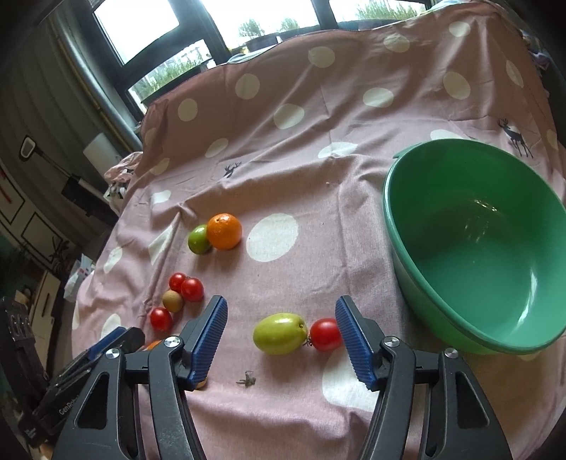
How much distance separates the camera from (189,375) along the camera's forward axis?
0.062 metres

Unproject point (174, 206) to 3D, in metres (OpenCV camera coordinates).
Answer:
(-0.179, -0.060, 0.328)

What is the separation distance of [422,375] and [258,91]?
1.912 feet

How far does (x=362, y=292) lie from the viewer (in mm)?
170

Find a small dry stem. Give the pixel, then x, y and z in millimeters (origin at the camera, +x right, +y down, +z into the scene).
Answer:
[246, 381], at (-33, 127, 170)

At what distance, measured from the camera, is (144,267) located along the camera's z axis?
313mm

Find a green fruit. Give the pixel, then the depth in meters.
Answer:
(280, 333), 0.158 meters

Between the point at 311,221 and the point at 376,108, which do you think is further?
the point at 376,108

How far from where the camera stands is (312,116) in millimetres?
387

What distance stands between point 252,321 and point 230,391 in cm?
7.7

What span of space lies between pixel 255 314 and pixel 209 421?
4.63 inches

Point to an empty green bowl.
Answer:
(399, 226)

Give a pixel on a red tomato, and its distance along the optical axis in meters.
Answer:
[325, 334], 0.155 meters

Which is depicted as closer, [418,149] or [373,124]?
[418,149]

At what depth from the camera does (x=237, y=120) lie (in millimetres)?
482

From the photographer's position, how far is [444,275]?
161 millimetres

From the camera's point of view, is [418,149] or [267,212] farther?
[267,212]

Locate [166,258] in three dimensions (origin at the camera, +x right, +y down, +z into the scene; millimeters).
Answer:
(-166, 22, 281)

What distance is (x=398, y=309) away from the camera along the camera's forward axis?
136 mm

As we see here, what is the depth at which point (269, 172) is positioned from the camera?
0.299 m

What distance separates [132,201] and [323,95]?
21.69 inches
